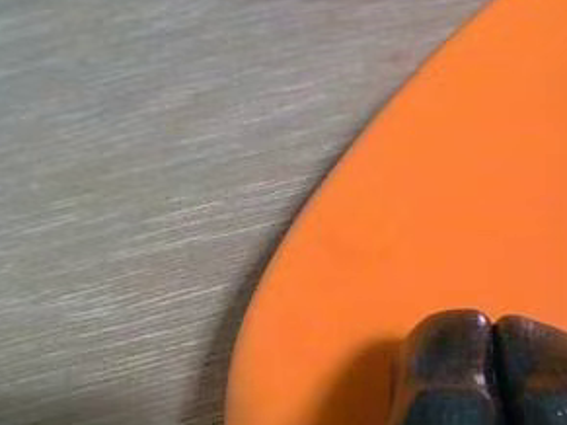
- What's the camera's distance to point column 164, row 285? Report lengths in centimetres.
- Around 15.6 cm.
- Is it more than 30 cm from the camera to point column 308, row 424? Reply YES or NO.
- NO.
- what depth is point column 248, row 256 at
Report lengths in centimetres.
- Around 15.5 cm.
- Taking point column 106, row 418 as the closer one, how much farther is point column 18, row 162? Report lengths in centimetres.
- Around 7.2 cm.
- How far is point column 338, row 248 from where the picture was taken? Report lengths in centimetres.
- Around 14.0 cm.
